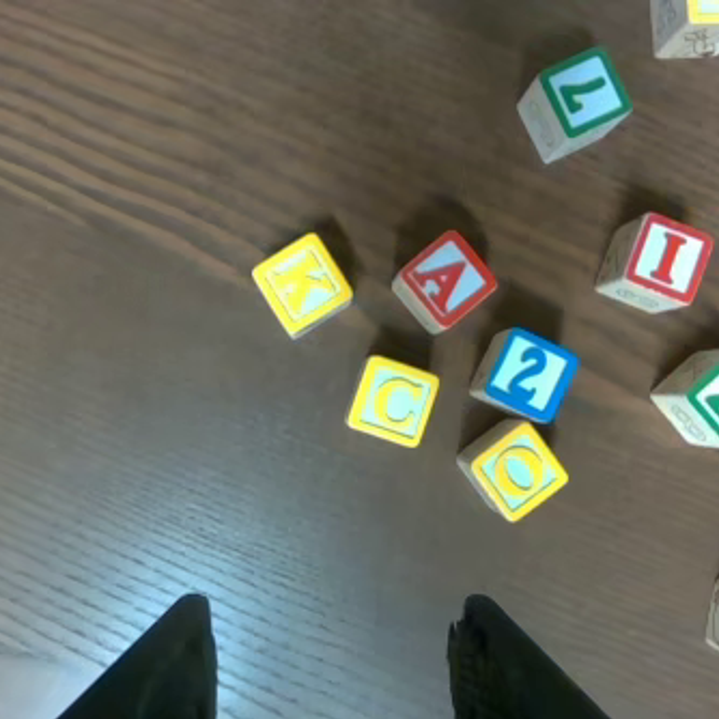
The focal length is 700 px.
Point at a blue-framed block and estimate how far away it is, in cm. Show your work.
Location: (506, 388)
Edge pixels: (512, 413), (548, 341)
Size in the image = sqrt((548 - 512)**2 + (413 - 341)**2) = 80 px
Real size ~ 3.1 cm
Distance from the camera = focal length * real size / size in the image = 700 * 3.1 / 80 = 27.1 cm
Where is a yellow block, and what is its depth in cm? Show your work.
Location: (302, 280)
Edge pixels: (282, 252), (324, 320)
Size in the image = sqrt((324 - 282)**2 + (320 - 252)**2) = 80 px
Real size ~ 3.1 cm
Distance from the camera = focal length * real size / size in the image = 700 * 3.1 / 80 = 27.1 cm
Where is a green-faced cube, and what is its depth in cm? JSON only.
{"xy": [717, 399], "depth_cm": 27.7}
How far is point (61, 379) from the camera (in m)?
0.302
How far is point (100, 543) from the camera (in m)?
0.302
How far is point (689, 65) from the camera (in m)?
0.308
